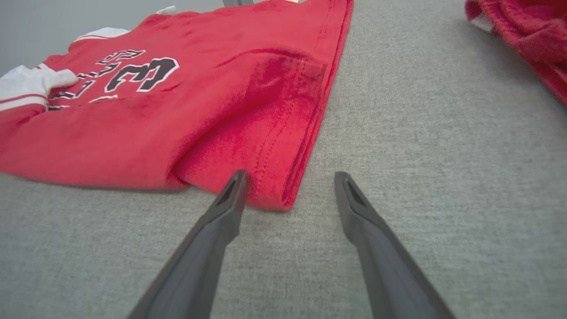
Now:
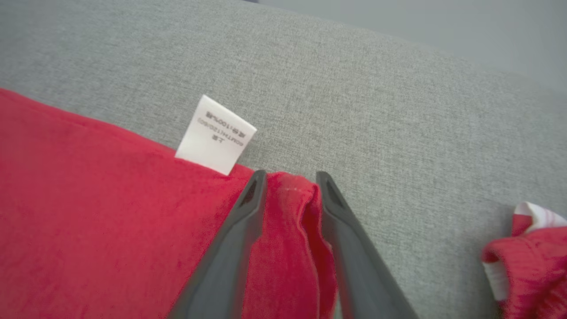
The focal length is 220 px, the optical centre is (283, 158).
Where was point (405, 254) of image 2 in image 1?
[418, 32]
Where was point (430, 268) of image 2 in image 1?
[438, 33]
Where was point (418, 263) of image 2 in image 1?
[429, 33]
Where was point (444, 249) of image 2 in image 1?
[444, 26]
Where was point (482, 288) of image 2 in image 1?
[480, 32]
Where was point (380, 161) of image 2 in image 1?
[385, 11]
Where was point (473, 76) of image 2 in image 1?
out of view
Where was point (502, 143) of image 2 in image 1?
out of view
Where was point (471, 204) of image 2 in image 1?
[454, 10]
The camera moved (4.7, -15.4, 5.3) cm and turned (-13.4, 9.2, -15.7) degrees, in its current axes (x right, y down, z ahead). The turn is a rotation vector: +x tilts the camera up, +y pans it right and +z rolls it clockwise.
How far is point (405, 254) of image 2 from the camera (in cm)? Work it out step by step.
Same point in image 1: (418, 32)
Lens distortion: small
With the camera's turn undone = (418, 32) rotated by (13.4, -9.2, 15.7) degrees = (426, 13)
Disparity in y = 13 - 254 = -241 px
Pixels from centre = 13 - 158 = -145 px
Depth = (focal length · move down - pixels from centre · move ahead) / disparity = (220 · (-15.4) - (-145) · 5.3) / (-241) = (-3388 - (-768.5)) / (-241) = -2619.5 / (-241) = 10.9 cm
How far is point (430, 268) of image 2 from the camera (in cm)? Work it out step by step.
Same point in image 1: (438, 33)
Lens distortion: small
With the camera's turn undone = (438, 33) rotated by (13.4, -9.2, 15.7) degrees = (442, 21)
Disparity in y = 21 - 268 = -247 px
Pixels from centre = 21 - 158 = -137 px
Depth = (focal length · move down - pixels from centre · move ahead) / disparity = (220 · (-15.4) - (-137) · 5.3) / (-247) = (-3388 - (-726.1)) / (-247) = -2661.9 / (-247) = 10.8 cm
